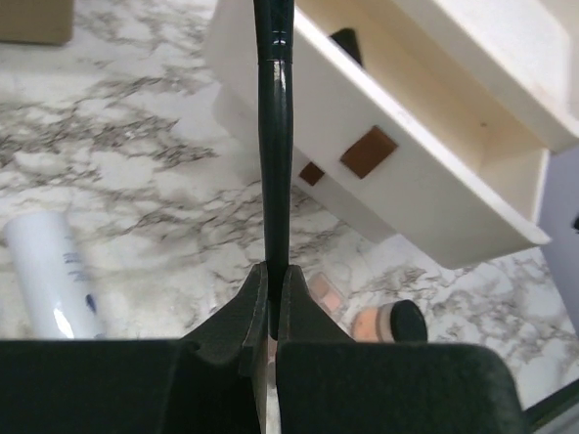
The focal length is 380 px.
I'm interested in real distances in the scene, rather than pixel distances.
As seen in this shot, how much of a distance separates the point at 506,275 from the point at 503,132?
31.0 centimetres

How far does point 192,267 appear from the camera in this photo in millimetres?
371

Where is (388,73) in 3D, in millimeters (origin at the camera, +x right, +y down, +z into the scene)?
(90, -130, 348)

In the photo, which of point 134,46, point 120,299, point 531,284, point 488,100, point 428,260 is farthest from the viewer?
point 531,284

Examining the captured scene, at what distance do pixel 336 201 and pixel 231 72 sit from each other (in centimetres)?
22.4

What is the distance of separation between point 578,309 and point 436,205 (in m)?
0.562

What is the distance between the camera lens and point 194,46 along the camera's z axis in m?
0.474

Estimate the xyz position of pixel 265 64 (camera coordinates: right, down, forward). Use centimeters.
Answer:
(-0.8, -5.0, 12.5)

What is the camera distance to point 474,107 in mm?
379

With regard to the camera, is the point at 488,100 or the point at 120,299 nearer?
the point at 120,299

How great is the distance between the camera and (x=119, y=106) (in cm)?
39.9

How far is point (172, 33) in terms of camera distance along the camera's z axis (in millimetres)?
466

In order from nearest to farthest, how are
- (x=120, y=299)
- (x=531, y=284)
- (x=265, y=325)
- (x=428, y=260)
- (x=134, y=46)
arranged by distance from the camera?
(x=265, y=325), (x=120, y=299), (x=134, y=46), (x=428, y=260), (x=531, y=284)

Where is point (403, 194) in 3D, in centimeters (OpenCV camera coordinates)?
(7.9, -1.6, 26.6)

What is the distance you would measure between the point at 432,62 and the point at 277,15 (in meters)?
0.288

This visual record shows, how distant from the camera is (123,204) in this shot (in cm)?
36.3

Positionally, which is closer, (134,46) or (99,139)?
(99,139)

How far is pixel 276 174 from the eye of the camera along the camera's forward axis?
0.133 meters

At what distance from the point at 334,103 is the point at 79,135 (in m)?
0.264

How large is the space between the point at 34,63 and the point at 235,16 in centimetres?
26.0

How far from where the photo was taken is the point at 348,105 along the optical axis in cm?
23.5

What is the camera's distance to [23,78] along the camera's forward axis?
1.200 feet
